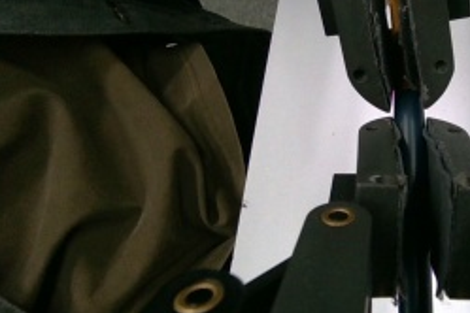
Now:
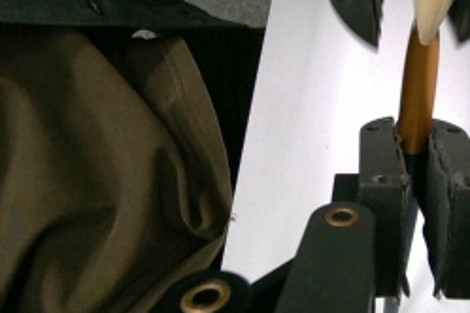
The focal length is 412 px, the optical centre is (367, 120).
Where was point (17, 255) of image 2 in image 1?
[51, 249]
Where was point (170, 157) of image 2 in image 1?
[189, 156]
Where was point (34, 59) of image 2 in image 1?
[65, 69]
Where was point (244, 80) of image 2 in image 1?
[259, 84]
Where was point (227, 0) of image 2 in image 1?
[248, 12]
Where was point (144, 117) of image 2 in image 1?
[165, 121]
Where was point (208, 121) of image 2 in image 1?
[225, 123]
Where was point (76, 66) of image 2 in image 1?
[102, 75]
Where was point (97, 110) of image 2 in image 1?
[122, 115]
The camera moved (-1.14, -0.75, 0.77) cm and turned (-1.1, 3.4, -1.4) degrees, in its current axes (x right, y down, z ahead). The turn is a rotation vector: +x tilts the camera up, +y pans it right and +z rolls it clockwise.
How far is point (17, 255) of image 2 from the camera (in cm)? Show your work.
Match in image 1: (51, 249)
Lens distortion: small
With the camera's turn undone = (51, 249) rotated by (1.1, -3.4, 1.4) degrees = (9, 238)
Parallax in y = 238 - 255 = -17 px
Pixels from centre = 238 - 120 = 118 px
Depth = (focal length * move down - pixels from centre * move ahead) / parallax = (412 * (-0.75) - 118 * 0.77) / (-17) = (-309 - 90.86) / (-17) = -399.86 / (-17) = 23.5 cm
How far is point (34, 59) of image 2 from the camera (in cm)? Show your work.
Match in image 1: (65, 69)
Lens distortion: small
With the camera's turn undone = (65, 69) rotated by (1.1, -3.4, 1.4) degrees = (26, 50)
Parallax in y = 50 - 59 = -9 px, too small to triangulate
Depth by eye ~ 27.9 cm
